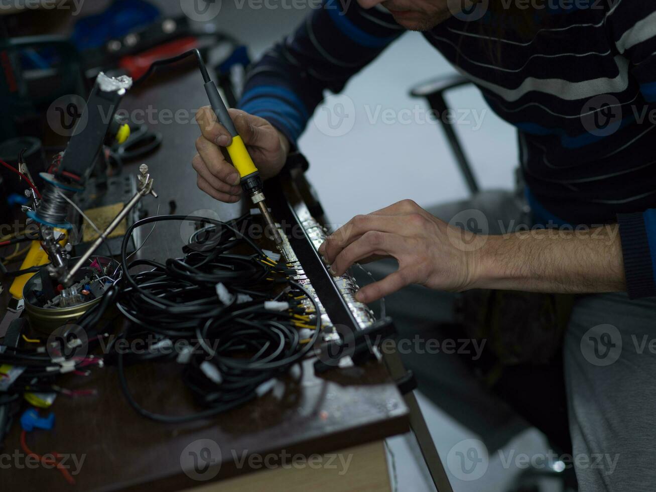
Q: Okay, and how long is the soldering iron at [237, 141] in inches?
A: approximately 8.9 inches
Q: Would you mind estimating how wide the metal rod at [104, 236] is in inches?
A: approximately 0.3 inches
